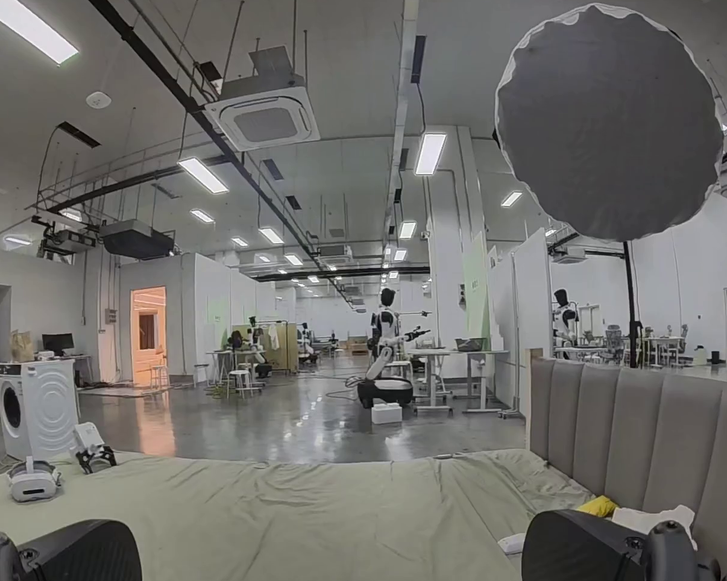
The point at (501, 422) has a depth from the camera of 3.20 m.
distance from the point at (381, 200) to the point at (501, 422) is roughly 6.54 m
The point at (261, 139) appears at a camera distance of 3.70 m.
